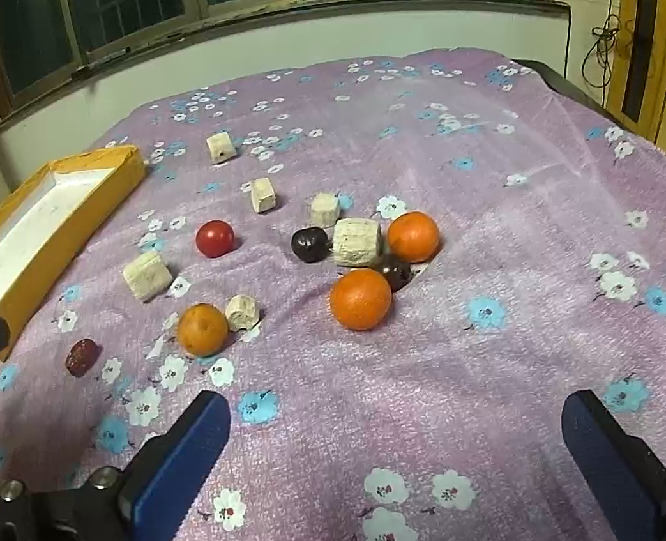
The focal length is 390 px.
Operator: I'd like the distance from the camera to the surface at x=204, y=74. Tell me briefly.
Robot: Depth: 1.296 m.
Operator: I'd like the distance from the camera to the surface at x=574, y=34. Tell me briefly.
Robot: Depth: 1.037 m.
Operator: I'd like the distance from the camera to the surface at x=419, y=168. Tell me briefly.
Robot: Depth: 0.325 m.
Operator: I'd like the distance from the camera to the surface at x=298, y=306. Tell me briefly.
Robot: Depth: 0.243 m.
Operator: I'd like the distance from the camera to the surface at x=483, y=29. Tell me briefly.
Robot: Depth: 1.097 m.
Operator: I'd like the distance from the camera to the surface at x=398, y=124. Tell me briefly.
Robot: Depth: 0.402 m.
